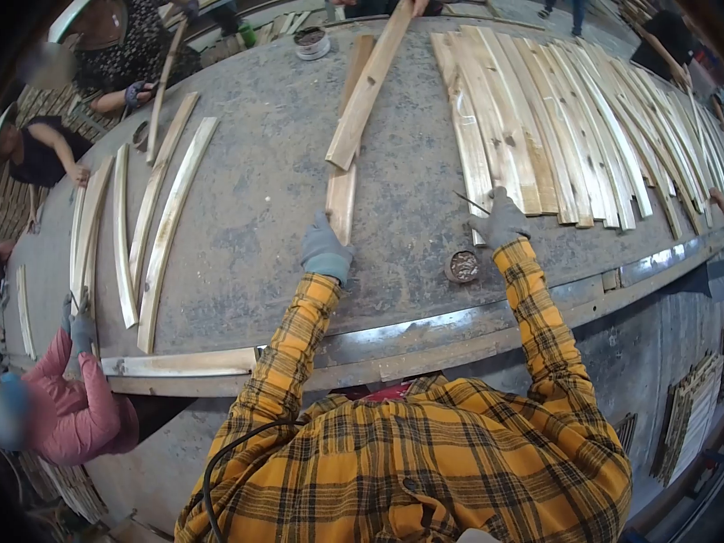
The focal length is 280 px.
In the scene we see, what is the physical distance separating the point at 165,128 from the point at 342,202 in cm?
62.9

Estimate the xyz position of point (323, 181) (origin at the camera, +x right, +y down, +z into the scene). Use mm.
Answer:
(-77, -180, 534)

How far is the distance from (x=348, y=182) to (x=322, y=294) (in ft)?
0.750

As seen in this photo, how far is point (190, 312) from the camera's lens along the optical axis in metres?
0.532

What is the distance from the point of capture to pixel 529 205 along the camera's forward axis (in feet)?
1.547

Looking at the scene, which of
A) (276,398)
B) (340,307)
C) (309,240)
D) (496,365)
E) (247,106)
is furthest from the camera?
(496,365)

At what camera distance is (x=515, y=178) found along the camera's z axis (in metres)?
0.477

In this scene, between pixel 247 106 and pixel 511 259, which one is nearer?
pixel 511 259

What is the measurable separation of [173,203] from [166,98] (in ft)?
1.473

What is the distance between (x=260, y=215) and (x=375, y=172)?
0.249 metres

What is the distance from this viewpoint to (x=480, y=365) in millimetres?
1191

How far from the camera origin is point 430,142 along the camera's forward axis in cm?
52.2

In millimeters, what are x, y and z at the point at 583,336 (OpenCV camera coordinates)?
(1234, 365, 1162)

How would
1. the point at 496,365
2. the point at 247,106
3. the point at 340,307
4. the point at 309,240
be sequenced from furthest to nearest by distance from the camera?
1. the point at 496,365
2. the point at 247,106
3. the point at 340,307
4. the point at 309,240

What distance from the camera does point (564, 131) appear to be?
0.469m

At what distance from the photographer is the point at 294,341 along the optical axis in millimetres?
370

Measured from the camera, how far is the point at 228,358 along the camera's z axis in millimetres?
483

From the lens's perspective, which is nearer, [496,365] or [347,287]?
[347,287]

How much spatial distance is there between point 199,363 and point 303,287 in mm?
315

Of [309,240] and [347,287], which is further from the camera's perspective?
[347,287]

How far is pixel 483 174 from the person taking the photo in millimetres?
477

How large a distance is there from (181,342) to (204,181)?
0.374m

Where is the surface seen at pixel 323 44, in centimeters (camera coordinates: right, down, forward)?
(-10.8, -57.6, 52.8)
